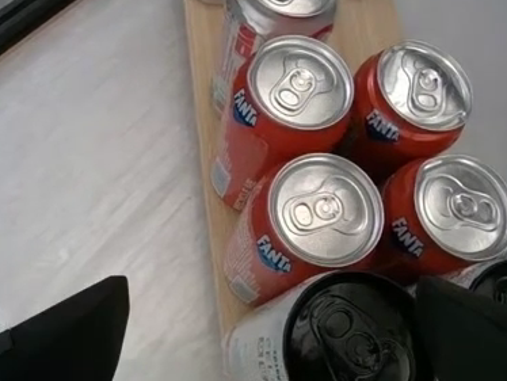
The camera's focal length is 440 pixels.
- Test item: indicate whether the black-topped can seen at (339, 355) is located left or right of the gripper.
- right
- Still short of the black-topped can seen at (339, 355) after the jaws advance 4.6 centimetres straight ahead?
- no
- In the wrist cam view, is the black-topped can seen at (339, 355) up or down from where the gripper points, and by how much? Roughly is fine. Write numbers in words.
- four centimetres down
